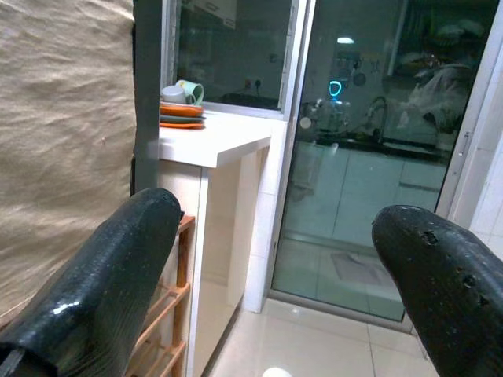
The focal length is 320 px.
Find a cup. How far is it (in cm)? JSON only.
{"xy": [194, 90], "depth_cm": 99.1}
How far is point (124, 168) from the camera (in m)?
0.46
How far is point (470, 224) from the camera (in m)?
1.01
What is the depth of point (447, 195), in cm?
109.6
